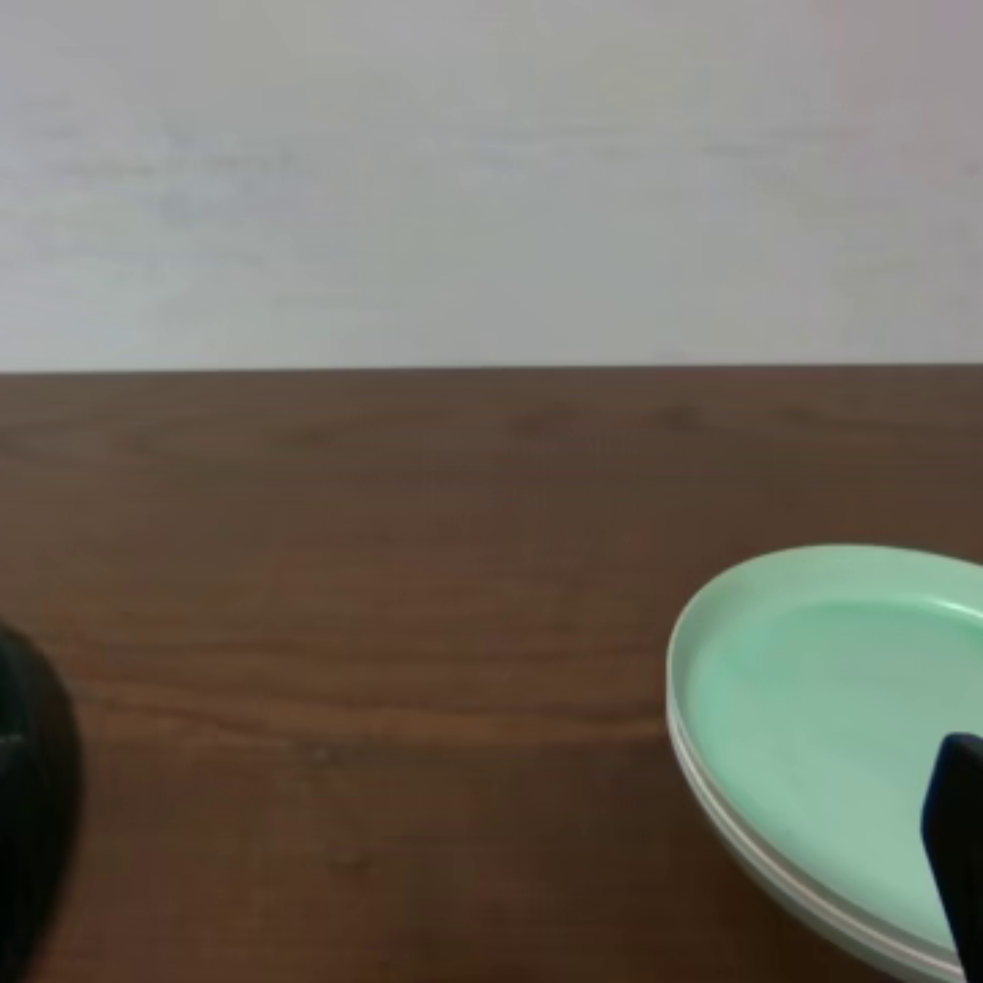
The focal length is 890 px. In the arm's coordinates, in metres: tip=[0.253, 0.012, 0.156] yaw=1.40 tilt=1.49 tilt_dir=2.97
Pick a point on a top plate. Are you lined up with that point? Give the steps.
Top plate: pixel (853, 651)
Spot straight below the gripper: below the picture
Gap right in the picture ~ 0.139 m
Gap up in the picture ~ 0.207 m
Picture right, in the arm's axes = (cos(yaw), sin(yaw)) = (cos(1.40), sin(1.40)) = (0.170, 0.985)
Picture up, in the arm's axes = (-sin(yaw), cos(yaw)) = (-0.985, 0.170)
Move = gap right * picture right + gap up * picture up = 0.139 * (0.170, 0.985) + 0.207 * (-0.985, 0.170) = (-0.180, 0.172) m
Target = tip + move = (0.253, 0.012) + (-0.180, 0.172) = (0.073, 0.184) m
Length of the move = sqrt((-0.180)**2 + 0.172**2) = 0.249 m
Lined up (within 0.02 m)? 0.249 >= 0.02, so no
